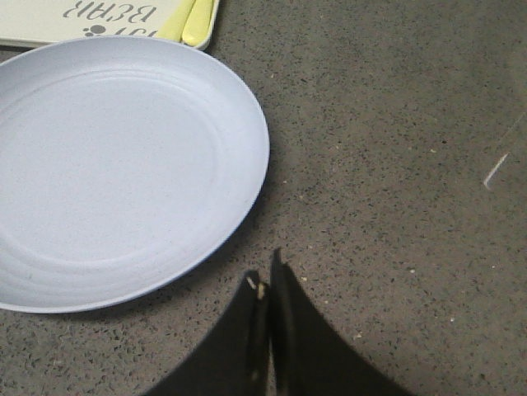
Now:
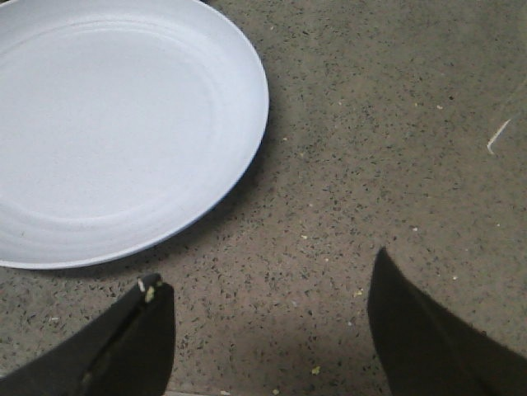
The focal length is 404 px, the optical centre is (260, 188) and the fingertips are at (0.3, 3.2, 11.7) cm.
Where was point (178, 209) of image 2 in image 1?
[181, 252]
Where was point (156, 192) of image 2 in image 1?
[160, 235]
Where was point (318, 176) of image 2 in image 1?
[317, 218]
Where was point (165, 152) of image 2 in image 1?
[170, 195]
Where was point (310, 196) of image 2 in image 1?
[309, 238]
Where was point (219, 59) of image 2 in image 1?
[222, 106]
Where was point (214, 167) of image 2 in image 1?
[216, 211]
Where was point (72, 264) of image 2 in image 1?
[78, 308]
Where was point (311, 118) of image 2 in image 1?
[310, 161]
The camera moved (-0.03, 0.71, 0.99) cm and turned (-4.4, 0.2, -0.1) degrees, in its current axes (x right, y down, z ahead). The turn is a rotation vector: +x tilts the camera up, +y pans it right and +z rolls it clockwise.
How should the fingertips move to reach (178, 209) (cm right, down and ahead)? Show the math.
Same point in image 1: (181, 252)
Lens distortion: small
Without the rotation = (181, 252) rotated by (4.4, -0.2, 0.1) degrees = (180, 220)
Parallax in y = 220 − 209 = 11 px
Pixels from centre = 220 − 188 = 32 px
Depth = (focal length × move down − pixels from centre × move ahead) / parallax = (404 × 0.71 − 32 × 0.99) / 11 = (286.84 − 31.68) / 11 = 255.16 / 11 = 23.2 cm
Right of the camera = (x − centre x) × depth / focal length = (178 − 260) × 23.2 / 404 = -4.7 cm
Down from the camera = (y − centre y) × depth / focal length = (209 − 188) × 23.2 / 404 = 1.2 cm
Offset = (right, down, depth) − fingertips = (-4.7, 1.2, 23.2) − (0.3, 3.2, 11.7) = (-5.0, -2.0, 11.5) cm
Between the fingers? no
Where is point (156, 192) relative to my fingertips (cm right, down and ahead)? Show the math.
Same point in image 1: (160, 235)
Lens distortion: small, but the shift is too small to rely on once the turn is undone
Estimated depth ≈ 25.1 cm
Right of the camera = (x − centre x) × depth / focal length = (156 − 260) × 25.1 / 404 = -6.5 cm
Down from the camera = (y − centre y) × depth / focal length = (192 − 188) × 25.1 / 404 = 0.2 cm
Offset = (right, down, depth) − fingertips = (-6.5, 0.2, 25.1) − (0.3, 3.2, 11.7) = (-6.8, -3.0, 13.4) cm
Between the fingers? no
